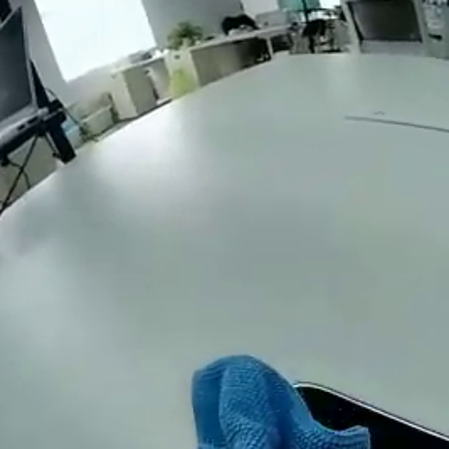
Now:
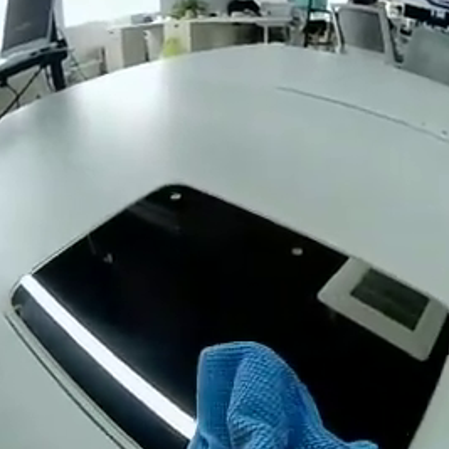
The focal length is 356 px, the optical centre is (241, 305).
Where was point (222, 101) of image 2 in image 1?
[282, 155]
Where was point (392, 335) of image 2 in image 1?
out of view
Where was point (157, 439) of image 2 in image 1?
out of view
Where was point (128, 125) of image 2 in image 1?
[163, 221]
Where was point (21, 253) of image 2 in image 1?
out of view
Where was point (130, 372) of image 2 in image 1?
out of view
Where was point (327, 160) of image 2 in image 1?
out of view
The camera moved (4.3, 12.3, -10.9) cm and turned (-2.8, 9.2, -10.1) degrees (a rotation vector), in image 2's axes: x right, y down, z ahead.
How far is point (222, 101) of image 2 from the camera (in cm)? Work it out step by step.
In image 1: (282, 155)
Lens distortion: too large to triangulate
Depth by eye ≈ 44.1 cm
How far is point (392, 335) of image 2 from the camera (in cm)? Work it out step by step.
In image 1: out of view, so can't triangulate
Depth by eye ≈ 16.8 cm
